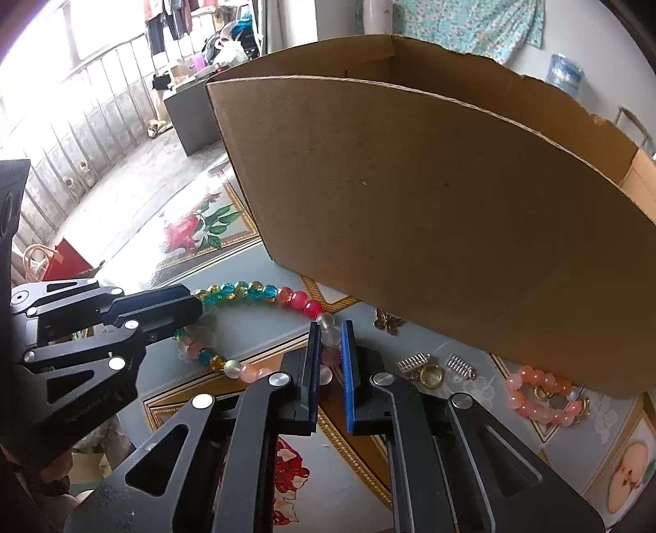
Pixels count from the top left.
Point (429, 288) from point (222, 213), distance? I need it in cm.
16.8 centimeters
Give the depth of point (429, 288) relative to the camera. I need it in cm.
10.5 centimeters
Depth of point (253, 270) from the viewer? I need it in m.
0.159 meters
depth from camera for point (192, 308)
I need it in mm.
131 millimeters
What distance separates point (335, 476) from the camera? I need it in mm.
93 millimeters
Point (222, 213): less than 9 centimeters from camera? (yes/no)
no
